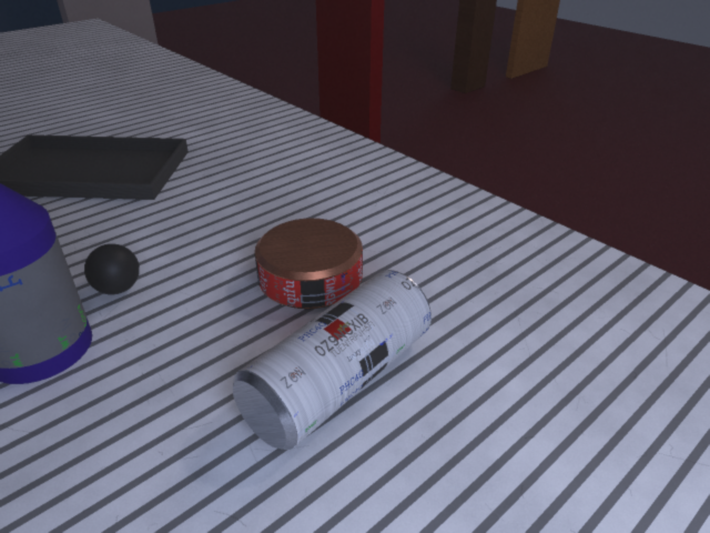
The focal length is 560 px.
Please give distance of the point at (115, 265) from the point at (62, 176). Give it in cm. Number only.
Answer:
25.0
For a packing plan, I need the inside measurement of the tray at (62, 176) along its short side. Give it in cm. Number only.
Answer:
11.1
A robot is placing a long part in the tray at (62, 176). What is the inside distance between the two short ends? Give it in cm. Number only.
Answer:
18.5
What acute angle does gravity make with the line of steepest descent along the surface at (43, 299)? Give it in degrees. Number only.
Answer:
0
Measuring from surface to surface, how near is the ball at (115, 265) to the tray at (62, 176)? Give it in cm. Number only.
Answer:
12.7
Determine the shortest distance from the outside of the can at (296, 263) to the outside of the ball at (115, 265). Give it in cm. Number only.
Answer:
9.2
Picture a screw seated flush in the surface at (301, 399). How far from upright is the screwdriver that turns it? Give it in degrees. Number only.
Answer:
52
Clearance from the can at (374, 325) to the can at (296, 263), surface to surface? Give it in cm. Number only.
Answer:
2.5
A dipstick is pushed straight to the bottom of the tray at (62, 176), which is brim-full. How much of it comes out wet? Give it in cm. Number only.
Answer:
1.5
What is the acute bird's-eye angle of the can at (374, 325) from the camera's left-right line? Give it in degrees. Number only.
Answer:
49
